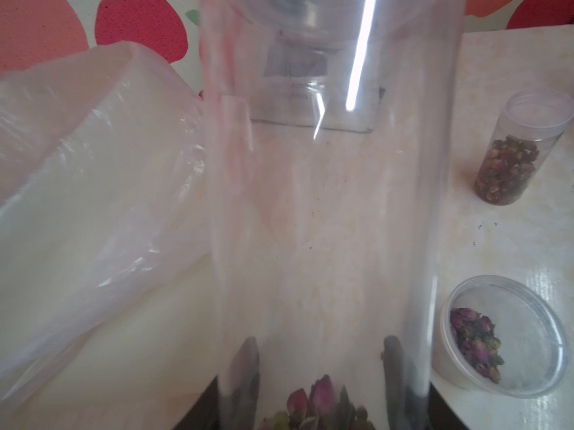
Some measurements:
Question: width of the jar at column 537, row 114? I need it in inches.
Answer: About 2.3 inches.

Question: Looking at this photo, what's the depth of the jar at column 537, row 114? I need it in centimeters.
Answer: It's about 22.8 centimeters away.

